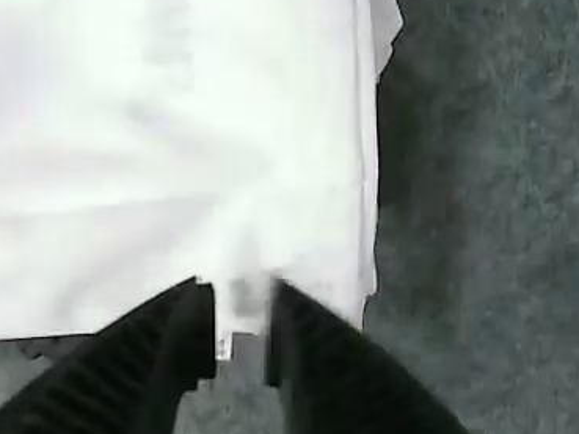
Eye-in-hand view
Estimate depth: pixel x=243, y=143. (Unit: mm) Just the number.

229

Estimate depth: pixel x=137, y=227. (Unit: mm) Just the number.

227

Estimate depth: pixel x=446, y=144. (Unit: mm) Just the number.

281

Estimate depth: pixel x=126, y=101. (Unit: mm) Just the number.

233

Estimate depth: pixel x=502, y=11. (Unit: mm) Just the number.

277

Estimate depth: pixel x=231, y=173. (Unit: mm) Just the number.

229

